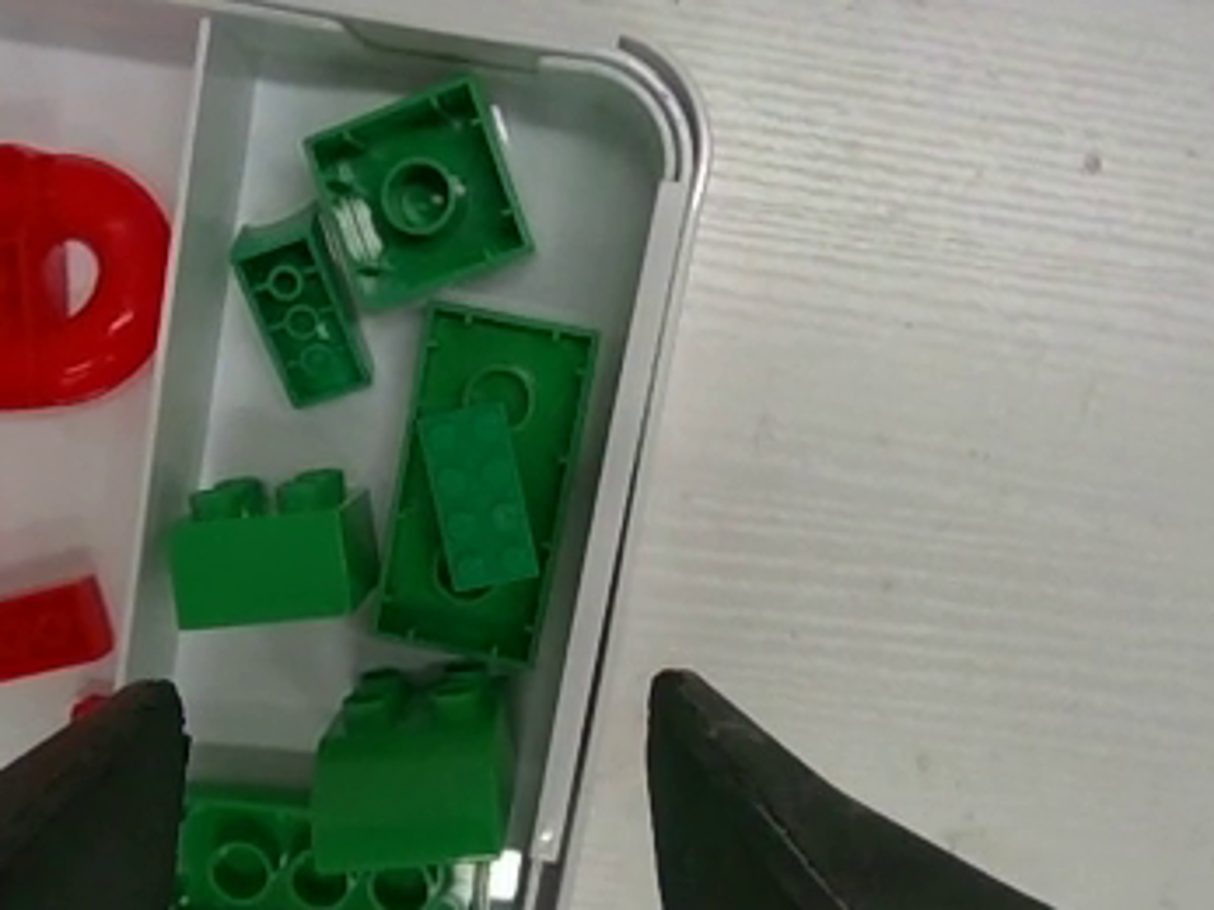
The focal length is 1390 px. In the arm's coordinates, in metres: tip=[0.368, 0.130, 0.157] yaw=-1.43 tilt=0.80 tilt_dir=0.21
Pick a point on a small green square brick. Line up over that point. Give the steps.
Small green square brick: at (467, 446)
Where the gripper would land: (475, 594)
Gap right in the picture ≈ -0.001 m
Gap up in the picture ≈ 0.025 m
Picture right, in the arm's axes = (cos(yaw), sin(yaw)) = (cos(-1.43), sin(-1.43)) = (0.140, -0.990)
Picture up, in the arm's axes = (-sin(yaw), cos(yaw)) = (0.990, 0.140)
Move = gap right · picture right + gap up · picture up = -0.001 · (0.140, -0.990) + 0.025 · (0.990, 0.140) = (0.025, 0.004) m
New position = tip + move = (0.368, 0.130) + (0.025, 0.004) = (0.393, 0.134) m
Distance to move = √(0.025² + 0.004²) = 0.025 m
Lined up before moving (within 0.02 m)? 0.025 ≥ 0.02, so no
